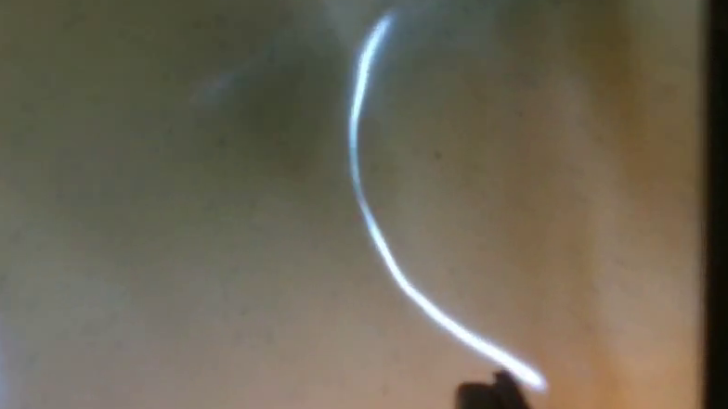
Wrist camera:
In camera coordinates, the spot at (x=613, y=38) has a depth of 15.0 centimetres.
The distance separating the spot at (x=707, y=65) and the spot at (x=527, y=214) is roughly 4.2 centimetres.
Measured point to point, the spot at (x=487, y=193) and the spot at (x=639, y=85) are 3.4 centimetres apart.
